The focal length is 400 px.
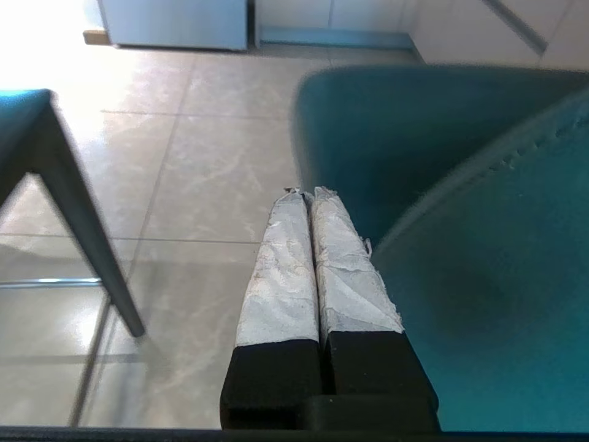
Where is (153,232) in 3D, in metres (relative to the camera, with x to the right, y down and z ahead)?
(-0.379, 0.032, 1.046)

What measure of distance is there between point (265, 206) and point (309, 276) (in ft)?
3.487

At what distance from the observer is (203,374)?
80.3 cm

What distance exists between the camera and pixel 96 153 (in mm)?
1243

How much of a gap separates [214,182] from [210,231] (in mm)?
198

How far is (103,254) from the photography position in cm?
62.0

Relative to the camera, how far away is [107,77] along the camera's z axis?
157.2 cm

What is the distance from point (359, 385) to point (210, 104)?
1.538m

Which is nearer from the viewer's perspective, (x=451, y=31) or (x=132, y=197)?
(x=132, y=197)

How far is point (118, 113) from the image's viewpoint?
1.408 metres

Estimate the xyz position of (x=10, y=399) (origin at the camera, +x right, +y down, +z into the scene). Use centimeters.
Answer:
(-55.0, 34.6, 72.3)

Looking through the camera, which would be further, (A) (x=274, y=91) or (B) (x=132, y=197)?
(A) (x=274, y=91)

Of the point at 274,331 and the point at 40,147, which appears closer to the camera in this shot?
the point at 274,331

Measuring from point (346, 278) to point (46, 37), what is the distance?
2.205 metres

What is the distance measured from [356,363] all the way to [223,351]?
32.52 inches

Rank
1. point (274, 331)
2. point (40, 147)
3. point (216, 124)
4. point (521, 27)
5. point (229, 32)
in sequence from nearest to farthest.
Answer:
point (274, 331)
point (40, 147)
point (521, 27)
point (216, 124)
point (229, 32)

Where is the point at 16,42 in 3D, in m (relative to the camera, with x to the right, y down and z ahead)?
(-1.249, -0.804, 1.705)

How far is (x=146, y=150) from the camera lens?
4.204ft

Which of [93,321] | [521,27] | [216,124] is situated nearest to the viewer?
[93,321]

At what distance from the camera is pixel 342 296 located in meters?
0.093

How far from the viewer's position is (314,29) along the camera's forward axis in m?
1.823

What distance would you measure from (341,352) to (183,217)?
106.6cm

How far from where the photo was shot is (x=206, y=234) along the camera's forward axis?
106.1 cm
